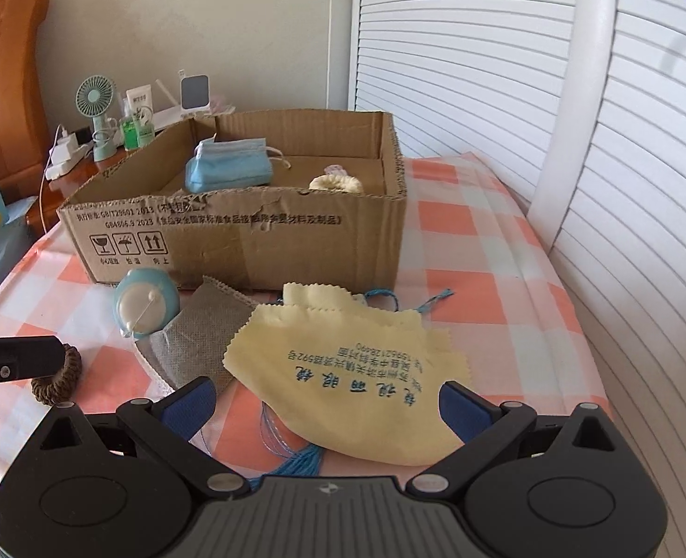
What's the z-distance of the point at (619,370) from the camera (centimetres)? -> That's 25.3 centimetres.
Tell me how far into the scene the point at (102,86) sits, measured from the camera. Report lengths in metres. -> That's 0.551 metres.
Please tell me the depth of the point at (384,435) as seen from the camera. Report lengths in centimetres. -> 15.0 centimetres, roughly.
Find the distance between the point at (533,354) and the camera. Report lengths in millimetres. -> Maybe 198 millimetres.
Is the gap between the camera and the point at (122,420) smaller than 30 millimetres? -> no
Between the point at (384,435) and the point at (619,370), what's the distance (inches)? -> Around 10.8 inches.
